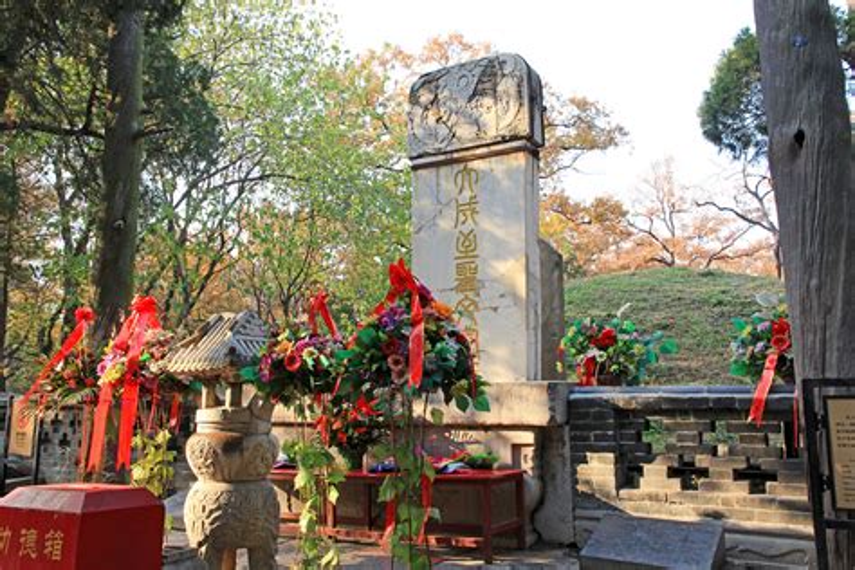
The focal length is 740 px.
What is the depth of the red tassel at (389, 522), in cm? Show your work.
Endpoints: (393, 500), (385, 549)
Physical size ≈ 24.2 cm
Apparent size = sqrt((393 - 385)^2 + (549 - 500)^2) = 50 px
Depth = focal length * physical size / apparent size = 740 * 24.2 / 50 = 358.2 cm
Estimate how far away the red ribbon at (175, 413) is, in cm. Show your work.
Endpoints: (176, 394), (173, 431)
Physical size ≈ 25.8 cm
Apparent size = sqrt((176 - 173)^2 + (431 - 394)^2) = 37 px
Depth = focal length * physical size / apparent size = 740 * 25.8 / 37 = 516.0 cm
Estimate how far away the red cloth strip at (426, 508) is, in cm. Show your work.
Endpoints: (426, 475), (424, 544)
Physical size ≈ 30.9 cm
Apparent size = sqrt((426 - 424)^2 + (544 - 475)^2) = 69 px
Depth = focal length * physical size / apparent size = 740 * 30.9 / 69 = 331.4 cm
